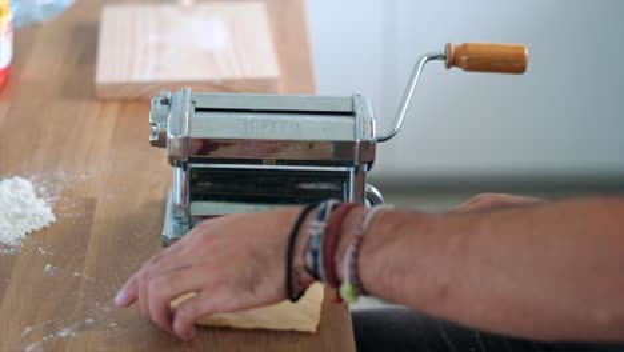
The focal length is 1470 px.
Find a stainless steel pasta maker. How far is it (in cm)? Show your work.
Position in the image: (283, 144)
Endpoints: (174, 176), (526, 67)
Span in the image = √((526 − 174)² + (176 − 67)²) = 368 px
True span ≈ 34.2 cm
Distance = focal length × true span / span in the image = 1470 × 34.2 / 368 = 136.6 cm
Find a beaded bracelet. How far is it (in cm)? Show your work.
Position in the image: (351, 259)
Endpoints: (346, 300), (372, 207)
Span in the image = √((372 − 346)² + (300 − 207)²) = 97 px
True span ≈ 8.1 cm
Distance = focal length × true span / span in the image = 1470 × 8.1 / 97 = 122.8 cm
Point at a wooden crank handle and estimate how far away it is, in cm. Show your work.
Position in the image: (488, 58)
Endpoints: (447, 55), (527, 59)
Span in the image = √((527 − 447)² + (59 − 55)²) = 80 px
True span ≈ 7.8 cm
Distance = focal length × true span / span in the image = 1470 × 7.8 / 80 = 143.3 cm
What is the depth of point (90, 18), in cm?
189.4
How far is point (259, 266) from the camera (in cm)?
125.3
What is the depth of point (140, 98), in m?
1.694
